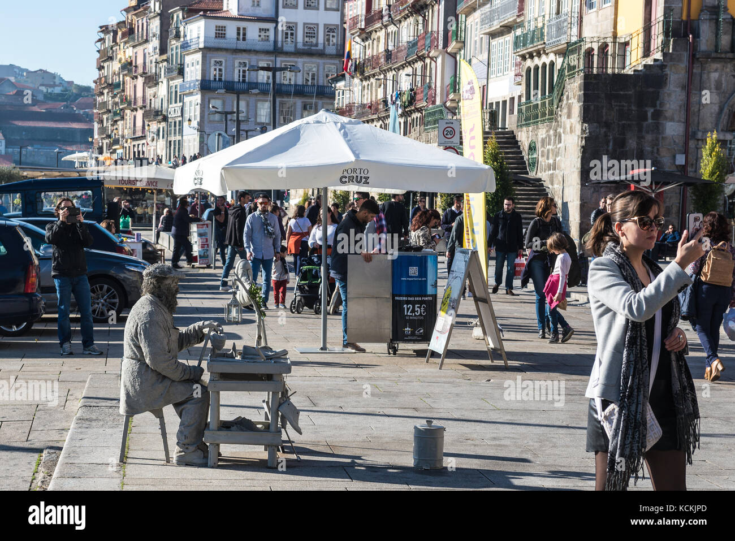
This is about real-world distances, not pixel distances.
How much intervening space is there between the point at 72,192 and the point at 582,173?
13.5m

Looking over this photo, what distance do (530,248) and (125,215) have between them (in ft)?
74.3

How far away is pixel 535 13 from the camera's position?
40.2m

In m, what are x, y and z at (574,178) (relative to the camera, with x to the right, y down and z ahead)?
(5.75, -2.57, 29.92)

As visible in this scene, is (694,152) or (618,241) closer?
(618,241)

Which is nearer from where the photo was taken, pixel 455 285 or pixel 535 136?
pixel 455 285

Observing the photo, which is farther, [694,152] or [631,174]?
[694,152]

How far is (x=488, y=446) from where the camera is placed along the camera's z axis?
7719 mm

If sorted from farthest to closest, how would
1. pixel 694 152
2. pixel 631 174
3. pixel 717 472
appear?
1. pixel 694 152
2. pixel 631 174
3. pixel 717 472

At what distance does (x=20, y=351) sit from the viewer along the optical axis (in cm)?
1263

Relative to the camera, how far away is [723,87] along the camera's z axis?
29734 mm

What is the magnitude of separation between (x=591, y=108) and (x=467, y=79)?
55.0 feet

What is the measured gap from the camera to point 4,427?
853 centimetres

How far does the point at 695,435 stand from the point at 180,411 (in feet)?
11.3

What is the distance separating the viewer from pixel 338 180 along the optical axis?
10805mm

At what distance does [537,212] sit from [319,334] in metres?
3.73

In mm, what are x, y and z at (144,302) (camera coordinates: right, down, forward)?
(-1420, 205, 6844)

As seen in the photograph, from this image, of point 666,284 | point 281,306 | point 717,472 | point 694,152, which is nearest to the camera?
point 666,284

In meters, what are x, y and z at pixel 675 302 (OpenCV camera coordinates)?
(1.37, 0.14, 4.77)

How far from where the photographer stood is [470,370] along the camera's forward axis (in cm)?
1149

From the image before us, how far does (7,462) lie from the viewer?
24.1 feet

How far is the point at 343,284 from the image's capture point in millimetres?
12602

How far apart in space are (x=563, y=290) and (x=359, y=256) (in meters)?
2.82
